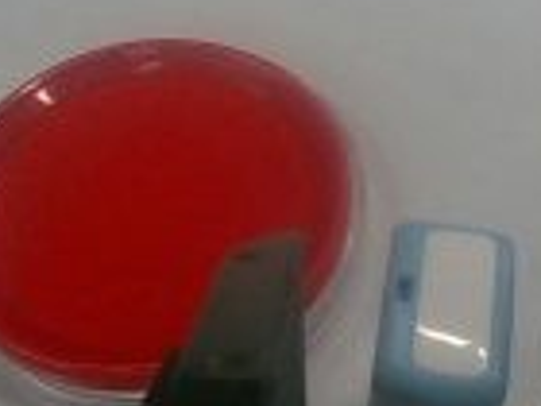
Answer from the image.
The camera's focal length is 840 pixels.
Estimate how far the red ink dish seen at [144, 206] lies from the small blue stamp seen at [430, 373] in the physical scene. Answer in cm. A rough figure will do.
8cm.

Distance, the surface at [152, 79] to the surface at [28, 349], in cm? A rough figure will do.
6cm.

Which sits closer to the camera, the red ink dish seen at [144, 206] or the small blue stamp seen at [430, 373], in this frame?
The small blue stamp.

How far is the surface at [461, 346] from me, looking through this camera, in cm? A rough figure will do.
9cm.

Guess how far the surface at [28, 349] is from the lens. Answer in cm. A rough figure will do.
14cm.

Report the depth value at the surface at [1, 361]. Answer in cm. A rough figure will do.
16cm.

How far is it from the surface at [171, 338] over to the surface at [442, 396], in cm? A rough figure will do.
7cm.

